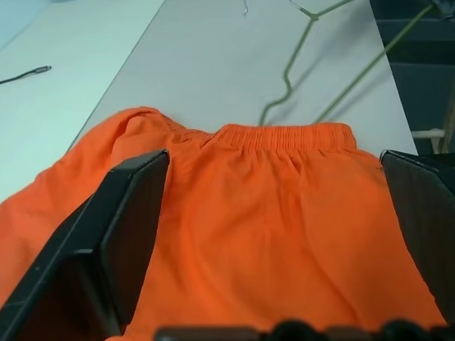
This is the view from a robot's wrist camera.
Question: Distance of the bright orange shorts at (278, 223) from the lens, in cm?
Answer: 24.1 cm

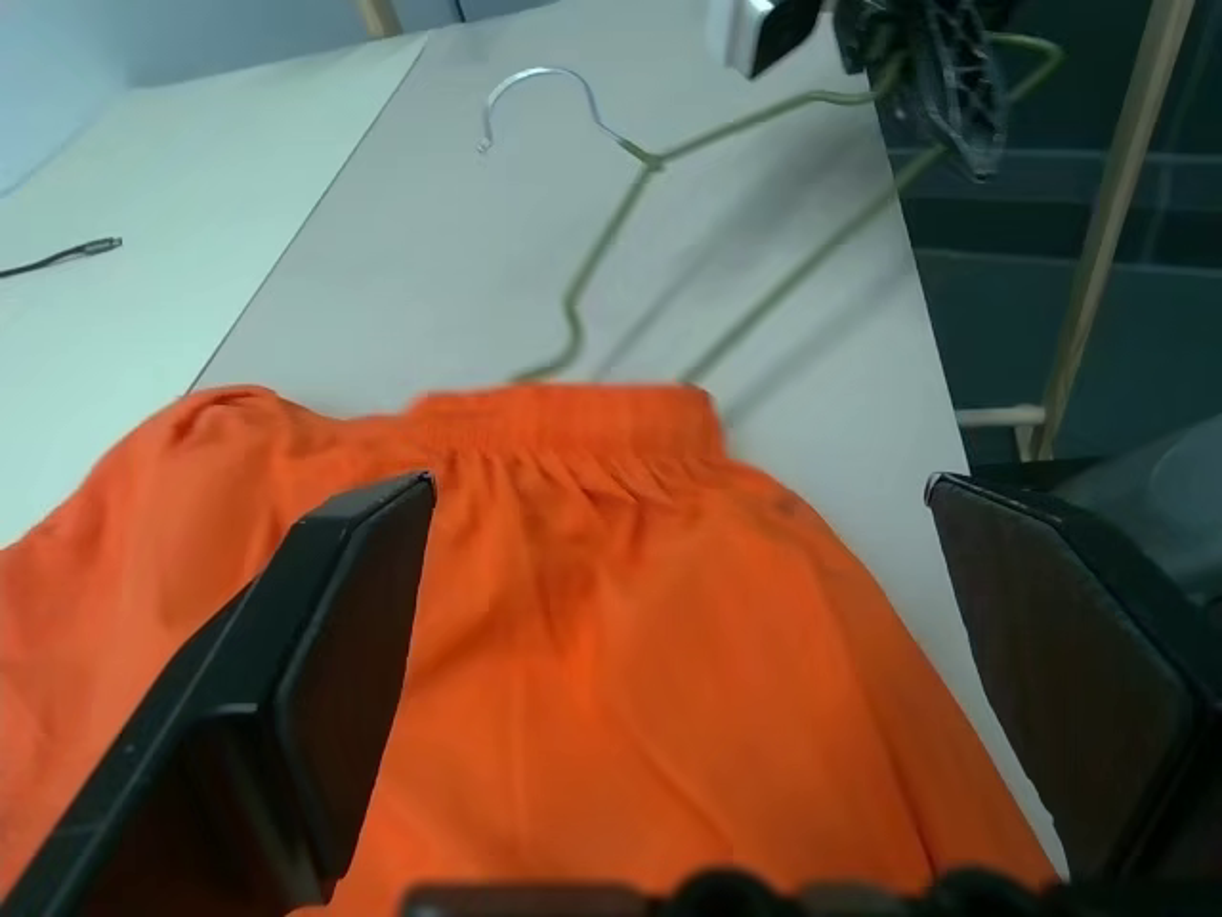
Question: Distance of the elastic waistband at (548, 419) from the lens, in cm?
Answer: 30.3 cm

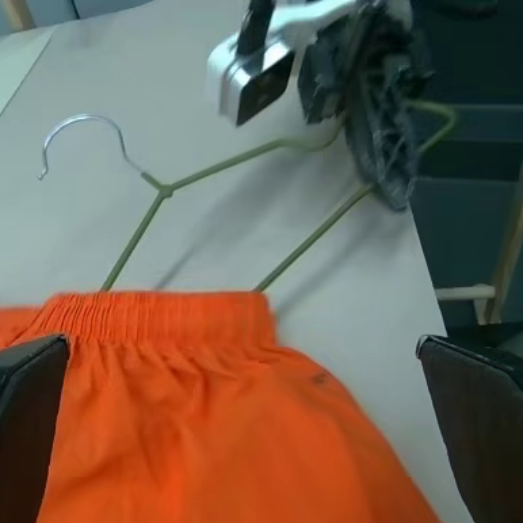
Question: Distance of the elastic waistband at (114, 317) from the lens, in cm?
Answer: 29.8 cm

